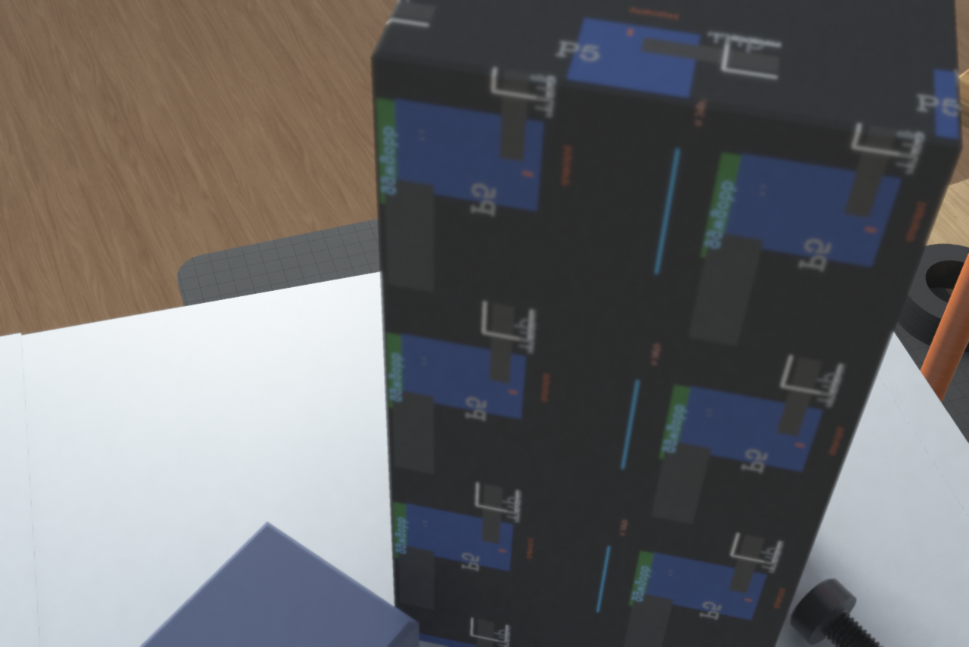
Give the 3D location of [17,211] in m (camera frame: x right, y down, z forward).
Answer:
(-0.705, -0.169, 1.977)

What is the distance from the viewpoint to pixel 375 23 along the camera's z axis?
7.680 ft

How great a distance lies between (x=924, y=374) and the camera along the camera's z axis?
431 mm

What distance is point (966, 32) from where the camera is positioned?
2.373 metres

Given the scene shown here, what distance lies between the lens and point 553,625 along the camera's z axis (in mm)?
286

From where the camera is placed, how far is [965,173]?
210.1cm

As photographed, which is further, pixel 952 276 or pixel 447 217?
pixel 952 276

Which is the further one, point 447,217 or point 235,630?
point 235,630

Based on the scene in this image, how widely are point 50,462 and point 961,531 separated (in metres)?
0.233

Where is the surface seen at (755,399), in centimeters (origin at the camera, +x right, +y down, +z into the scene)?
(4.6, 1.3, 22.1)

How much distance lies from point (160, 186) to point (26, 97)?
336 mm

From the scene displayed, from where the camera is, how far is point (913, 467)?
34.3cm

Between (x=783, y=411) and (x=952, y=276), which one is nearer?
(x=783, y=411)

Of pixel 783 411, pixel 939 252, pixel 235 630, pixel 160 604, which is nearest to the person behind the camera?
pixel 783 411

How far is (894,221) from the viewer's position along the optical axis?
187mm

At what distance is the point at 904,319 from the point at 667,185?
1.573 feet

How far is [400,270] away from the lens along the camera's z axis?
0.711ft

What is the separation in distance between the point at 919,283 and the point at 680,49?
1.580ft

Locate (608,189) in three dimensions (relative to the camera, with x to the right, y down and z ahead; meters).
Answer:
(0.018, -0.020, 0.195)

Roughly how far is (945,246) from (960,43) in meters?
1.865

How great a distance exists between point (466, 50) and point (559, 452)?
0.085 m

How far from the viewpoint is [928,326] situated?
0.625 meters

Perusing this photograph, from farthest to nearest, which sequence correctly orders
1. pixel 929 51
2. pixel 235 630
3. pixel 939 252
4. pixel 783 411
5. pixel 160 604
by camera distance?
pixel 939 252 → pixel 160 604 → pixel 235 630 → pixel 783 411 → pixel 929 51
